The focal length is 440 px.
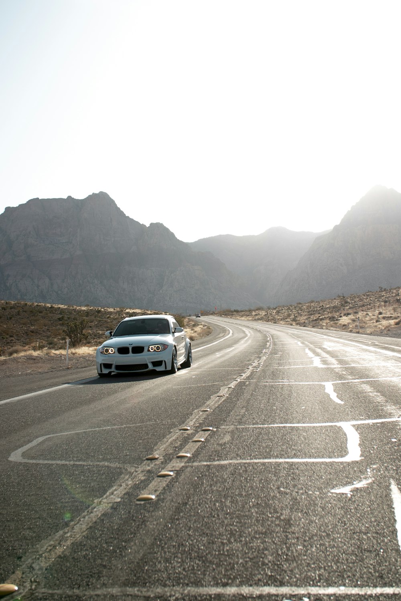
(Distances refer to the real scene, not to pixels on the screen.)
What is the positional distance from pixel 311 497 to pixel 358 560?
2.49 feet

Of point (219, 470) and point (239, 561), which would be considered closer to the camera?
point (239, 561)

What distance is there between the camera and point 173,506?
2799mm

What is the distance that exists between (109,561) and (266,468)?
166 centimetres

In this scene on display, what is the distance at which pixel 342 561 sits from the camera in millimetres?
2127

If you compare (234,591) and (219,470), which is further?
(219,470)

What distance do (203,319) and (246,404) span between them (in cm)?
7020

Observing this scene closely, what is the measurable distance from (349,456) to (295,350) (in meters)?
13.4

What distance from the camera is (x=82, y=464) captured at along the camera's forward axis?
378 centimetres

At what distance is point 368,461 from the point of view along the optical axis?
359 cm

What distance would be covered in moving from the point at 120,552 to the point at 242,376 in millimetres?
7736

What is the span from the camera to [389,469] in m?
3.39

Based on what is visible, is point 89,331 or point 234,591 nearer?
point 234,591

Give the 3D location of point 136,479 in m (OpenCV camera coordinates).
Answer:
(-0.48, 1.34, 3.30)

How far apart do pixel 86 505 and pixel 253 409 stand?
11.4 feet

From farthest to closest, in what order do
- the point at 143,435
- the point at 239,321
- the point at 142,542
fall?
the point at 239,321 → the point at 143,435 → the point at 142,542

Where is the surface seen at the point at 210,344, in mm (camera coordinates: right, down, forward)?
(574, 2564, 25750)

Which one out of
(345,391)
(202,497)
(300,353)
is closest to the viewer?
(202,497)

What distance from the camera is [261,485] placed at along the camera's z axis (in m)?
3.13

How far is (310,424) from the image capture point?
16.4 ft

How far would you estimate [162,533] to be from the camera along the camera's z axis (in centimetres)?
242

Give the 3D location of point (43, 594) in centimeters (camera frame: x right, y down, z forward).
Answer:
(-68, 128, 192)

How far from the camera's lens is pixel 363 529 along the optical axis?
7.94ft
